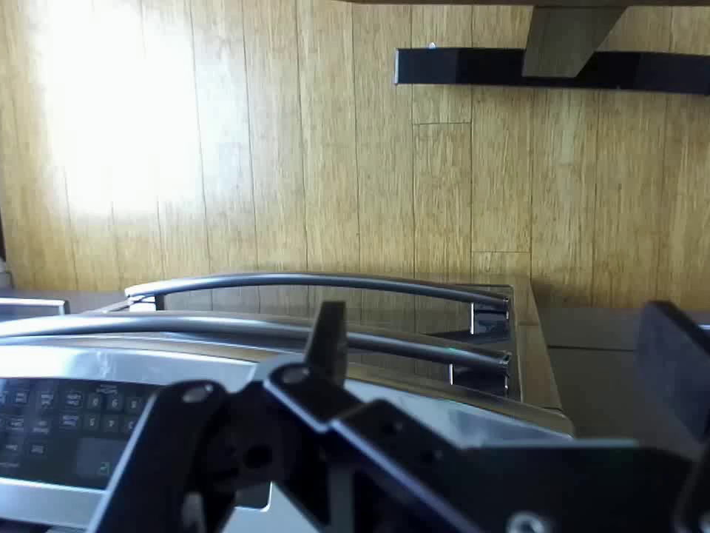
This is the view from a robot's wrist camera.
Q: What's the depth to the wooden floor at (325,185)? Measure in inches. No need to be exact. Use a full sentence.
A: Seen from the camera, the wooden floor at (325,185) lies at a depth of 55 in.
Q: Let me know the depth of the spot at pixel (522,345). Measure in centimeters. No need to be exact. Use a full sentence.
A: From the viewpoint of this photo, the spot at pixel (522,345) is 76 cm away.
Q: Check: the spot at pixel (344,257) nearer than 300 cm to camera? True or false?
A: True.
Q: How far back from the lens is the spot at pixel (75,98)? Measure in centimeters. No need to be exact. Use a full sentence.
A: Seen from the camera, the spot at pixel (75,98) lies at a depth of 153 cm.
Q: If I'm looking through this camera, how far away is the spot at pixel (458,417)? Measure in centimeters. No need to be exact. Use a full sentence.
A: Relative to the camera, the spot at pixel (458,417) sits at a depth of 40 cm.
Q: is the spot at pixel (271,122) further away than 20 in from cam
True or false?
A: True.
